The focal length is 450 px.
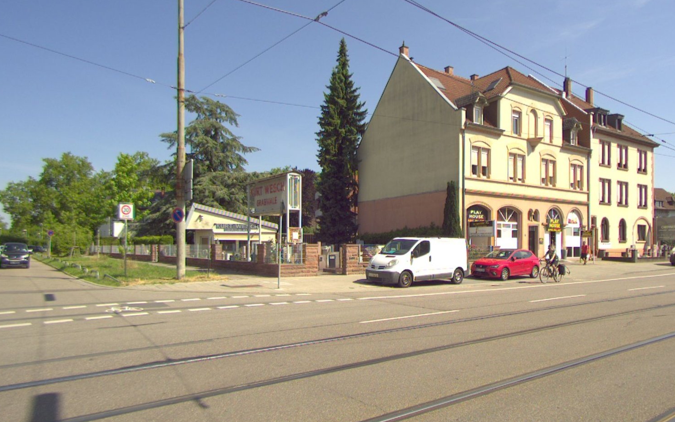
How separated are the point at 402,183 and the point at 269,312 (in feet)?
88.9

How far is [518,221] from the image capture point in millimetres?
33942

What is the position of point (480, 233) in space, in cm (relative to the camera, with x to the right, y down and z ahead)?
(1054, 160, 3267)

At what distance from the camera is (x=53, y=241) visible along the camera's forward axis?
2077 inches

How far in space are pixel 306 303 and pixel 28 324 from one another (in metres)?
5.58

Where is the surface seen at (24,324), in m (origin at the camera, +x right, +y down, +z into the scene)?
(-5.65, 1.98, 8.12)

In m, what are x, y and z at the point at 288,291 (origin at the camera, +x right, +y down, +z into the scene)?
(-1.52, 2.42, 13.90)

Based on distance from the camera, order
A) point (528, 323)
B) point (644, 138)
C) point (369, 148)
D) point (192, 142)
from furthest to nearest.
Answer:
point (192, 142) → point (644, 138) → point (369, 148) → point (528, 323)

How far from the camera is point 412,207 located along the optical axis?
3419 cm

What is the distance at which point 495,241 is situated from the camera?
32861 millimetres

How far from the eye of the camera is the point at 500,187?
3293 centimetres

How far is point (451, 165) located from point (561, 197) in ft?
40.4

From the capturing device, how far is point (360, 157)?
40464mm

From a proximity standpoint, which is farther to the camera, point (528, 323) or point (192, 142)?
point (192, 142)

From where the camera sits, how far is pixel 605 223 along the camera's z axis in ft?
133

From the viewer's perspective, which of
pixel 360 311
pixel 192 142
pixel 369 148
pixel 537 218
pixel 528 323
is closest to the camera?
pixel 528 323

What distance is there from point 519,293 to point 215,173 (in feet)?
204

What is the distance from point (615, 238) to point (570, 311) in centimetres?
3826

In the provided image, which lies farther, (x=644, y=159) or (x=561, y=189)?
(x=644, y=159)

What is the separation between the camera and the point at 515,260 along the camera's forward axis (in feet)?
71.7

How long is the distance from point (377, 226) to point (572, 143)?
1763cm

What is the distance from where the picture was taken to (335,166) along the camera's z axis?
4093cm

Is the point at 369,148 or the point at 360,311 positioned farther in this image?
the point at 369,148
